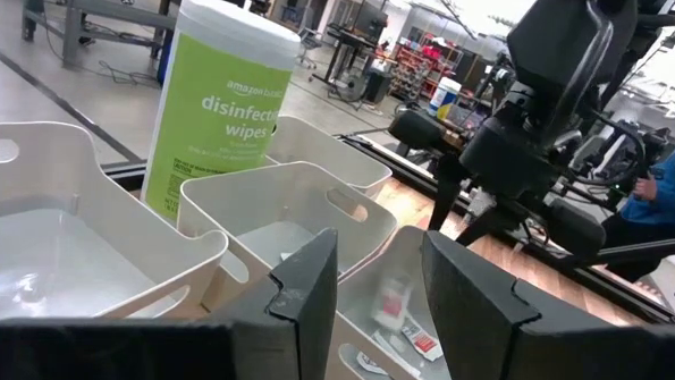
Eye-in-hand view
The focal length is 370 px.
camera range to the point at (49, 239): 0.297 m.
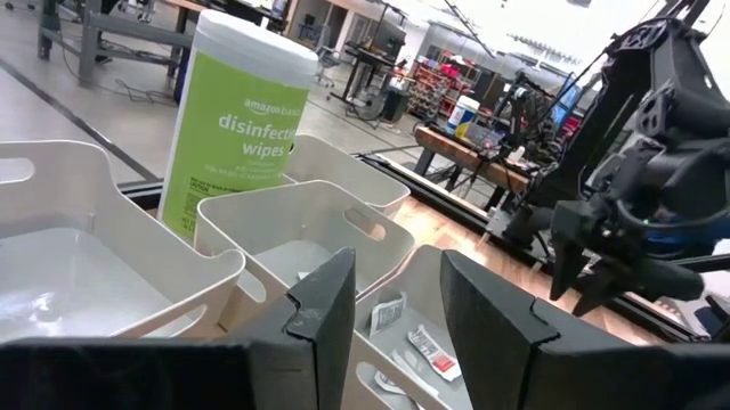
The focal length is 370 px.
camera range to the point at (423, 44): 4.837 m.
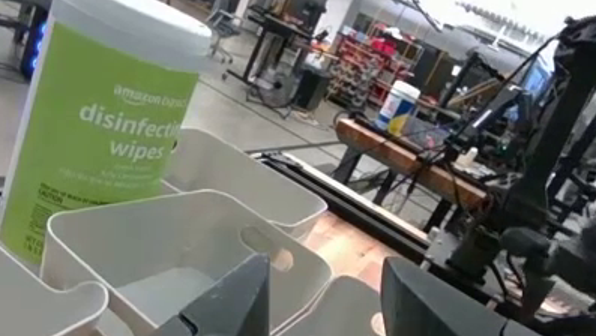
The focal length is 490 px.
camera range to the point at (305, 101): 5.109 m.
